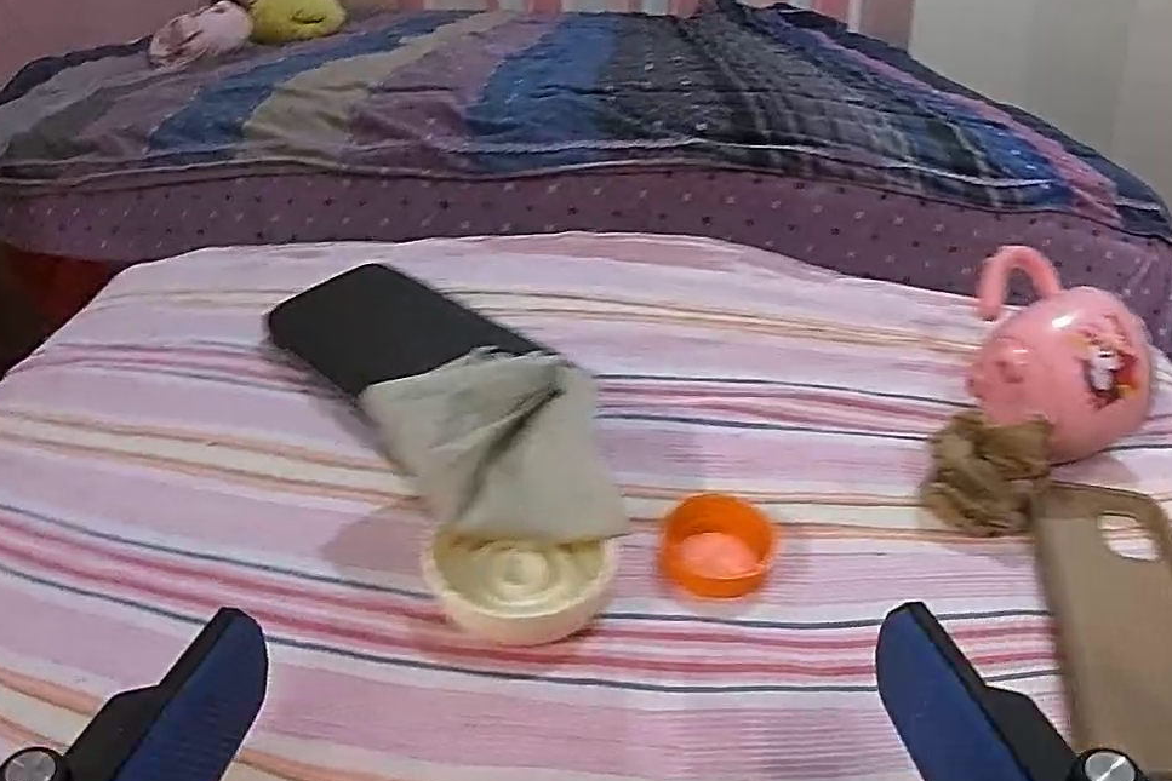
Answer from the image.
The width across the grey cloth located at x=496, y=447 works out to 6.4 cm.
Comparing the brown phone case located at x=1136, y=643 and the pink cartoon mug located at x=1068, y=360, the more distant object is the pink cartoon mug.
